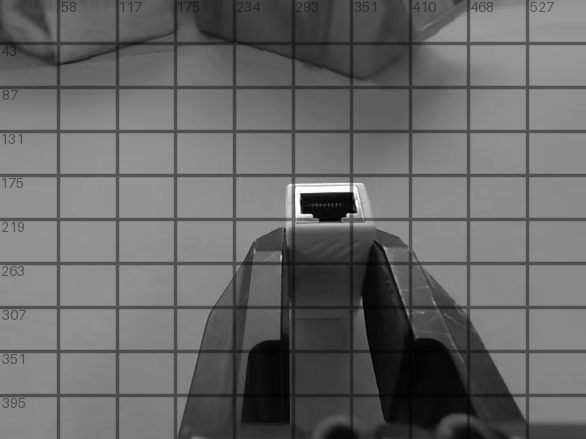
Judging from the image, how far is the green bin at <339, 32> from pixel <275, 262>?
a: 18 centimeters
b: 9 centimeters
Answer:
a
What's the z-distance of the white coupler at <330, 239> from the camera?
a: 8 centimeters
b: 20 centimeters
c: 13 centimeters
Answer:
a
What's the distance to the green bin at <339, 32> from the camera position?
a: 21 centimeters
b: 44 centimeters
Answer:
a
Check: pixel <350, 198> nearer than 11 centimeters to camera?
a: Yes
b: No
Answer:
a
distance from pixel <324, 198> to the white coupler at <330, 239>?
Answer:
1 centimeter
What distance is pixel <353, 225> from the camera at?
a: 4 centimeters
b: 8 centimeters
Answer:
b
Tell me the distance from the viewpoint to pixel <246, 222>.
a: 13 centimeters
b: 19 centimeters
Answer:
a
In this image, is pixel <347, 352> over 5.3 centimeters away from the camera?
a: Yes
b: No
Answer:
a
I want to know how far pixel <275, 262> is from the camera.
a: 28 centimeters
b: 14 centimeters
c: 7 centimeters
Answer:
c
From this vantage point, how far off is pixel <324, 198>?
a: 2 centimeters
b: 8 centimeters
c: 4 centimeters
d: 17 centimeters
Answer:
b
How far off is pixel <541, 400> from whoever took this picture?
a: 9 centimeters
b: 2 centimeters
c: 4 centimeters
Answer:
a
